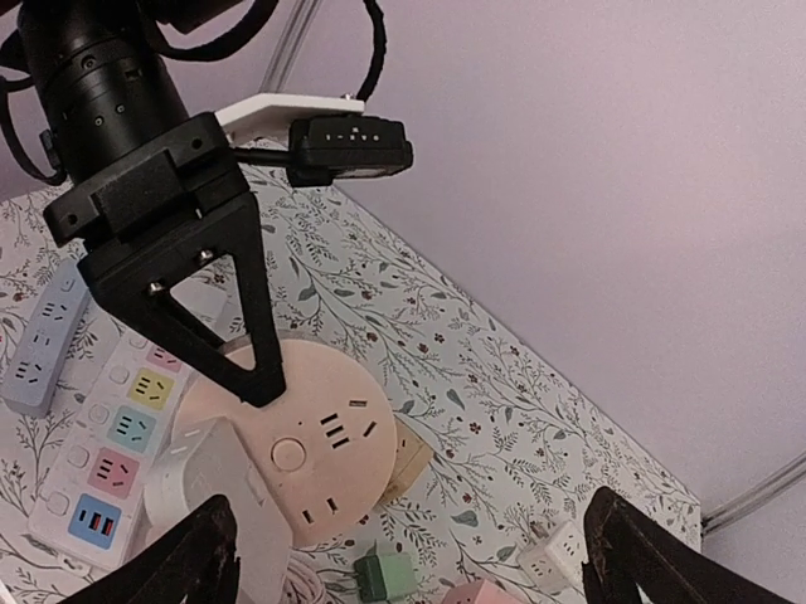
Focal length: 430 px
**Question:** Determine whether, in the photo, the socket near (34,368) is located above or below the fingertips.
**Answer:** Above

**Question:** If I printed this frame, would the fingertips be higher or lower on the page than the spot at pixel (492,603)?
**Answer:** Higher

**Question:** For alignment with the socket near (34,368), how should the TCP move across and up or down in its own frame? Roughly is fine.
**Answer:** 313 mm left and 77 mm down

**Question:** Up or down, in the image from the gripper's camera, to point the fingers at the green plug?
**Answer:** Down

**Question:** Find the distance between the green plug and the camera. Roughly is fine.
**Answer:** 302 mm

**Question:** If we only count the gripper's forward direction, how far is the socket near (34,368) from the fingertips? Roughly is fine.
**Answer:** 156 mm

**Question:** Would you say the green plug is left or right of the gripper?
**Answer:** Left

